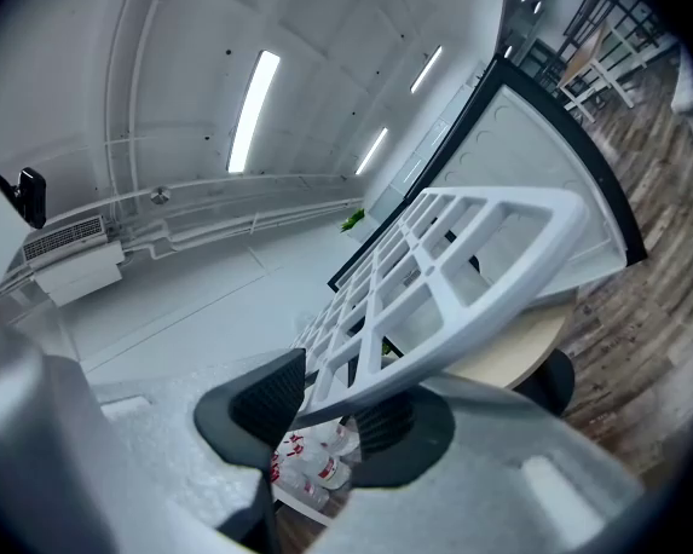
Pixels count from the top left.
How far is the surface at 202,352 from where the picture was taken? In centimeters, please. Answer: 160
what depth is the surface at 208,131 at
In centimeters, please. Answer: 159
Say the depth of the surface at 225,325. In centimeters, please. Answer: 192
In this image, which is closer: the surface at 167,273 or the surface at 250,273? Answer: surface at 167,273
